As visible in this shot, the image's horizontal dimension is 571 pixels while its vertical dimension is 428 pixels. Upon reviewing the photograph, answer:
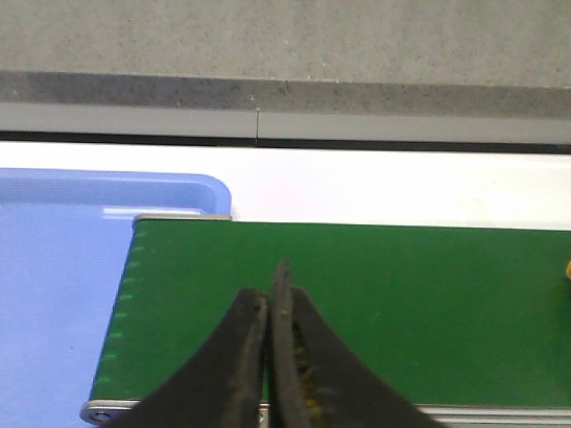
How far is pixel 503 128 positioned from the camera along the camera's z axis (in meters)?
0.59

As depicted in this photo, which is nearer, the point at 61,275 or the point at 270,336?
the point at 270,336

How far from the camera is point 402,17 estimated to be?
0.64 metres

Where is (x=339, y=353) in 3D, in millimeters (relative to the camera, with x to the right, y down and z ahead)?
(9, 23, 86)

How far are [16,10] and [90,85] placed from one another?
17.8cm

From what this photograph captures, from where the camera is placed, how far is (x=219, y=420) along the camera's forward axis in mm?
64

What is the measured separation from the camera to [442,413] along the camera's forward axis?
32.4cm

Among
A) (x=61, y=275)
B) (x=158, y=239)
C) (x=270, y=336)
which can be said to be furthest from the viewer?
(x=61, y=275)

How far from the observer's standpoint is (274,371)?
0.09 metres

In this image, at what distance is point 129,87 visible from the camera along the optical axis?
1.718ft

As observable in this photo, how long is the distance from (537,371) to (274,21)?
0.47 metres

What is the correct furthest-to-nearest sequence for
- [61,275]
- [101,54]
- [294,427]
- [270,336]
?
[101,54]
[61,275]
[270,336]
[294,427]

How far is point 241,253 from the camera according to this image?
0.39 m

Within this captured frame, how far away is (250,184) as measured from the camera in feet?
1.79

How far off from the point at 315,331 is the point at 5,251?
448mm

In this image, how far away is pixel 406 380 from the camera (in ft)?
1.10

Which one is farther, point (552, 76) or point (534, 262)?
point (552, 76)

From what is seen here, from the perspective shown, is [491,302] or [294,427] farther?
[491,302]

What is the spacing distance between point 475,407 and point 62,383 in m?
0.29

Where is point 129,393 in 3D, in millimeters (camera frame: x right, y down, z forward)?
(-95, 109, 313)

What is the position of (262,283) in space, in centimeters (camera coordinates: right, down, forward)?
(-1.7, 5.1, 37.7)

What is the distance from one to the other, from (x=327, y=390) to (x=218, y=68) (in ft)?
1.63

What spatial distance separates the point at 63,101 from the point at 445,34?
0.44 metres
